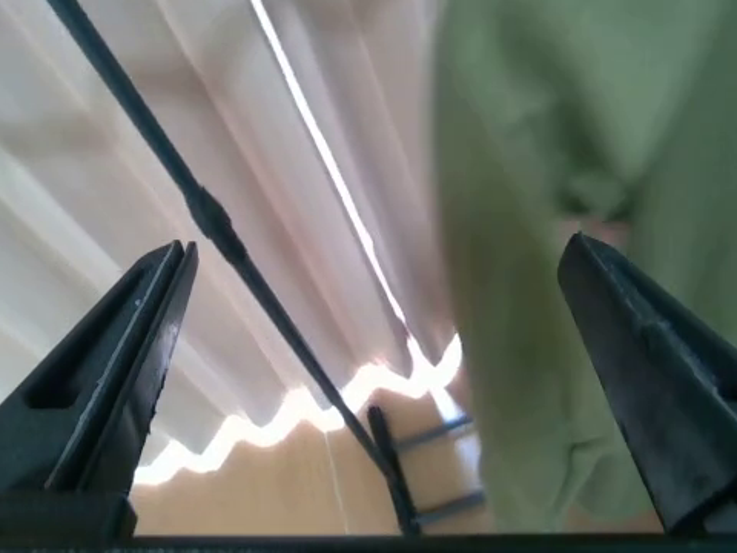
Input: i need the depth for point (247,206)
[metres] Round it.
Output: 0.75 m
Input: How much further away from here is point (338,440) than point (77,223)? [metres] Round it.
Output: 0.50 m
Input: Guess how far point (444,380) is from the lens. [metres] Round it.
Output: 1.19 m
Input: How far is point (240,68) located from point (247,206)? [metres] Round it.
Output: 0.21 m
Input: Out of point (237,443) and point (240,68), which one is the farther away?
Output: point (237,443)
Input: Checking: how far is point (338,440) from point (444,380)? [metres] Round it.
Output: 0.29 m
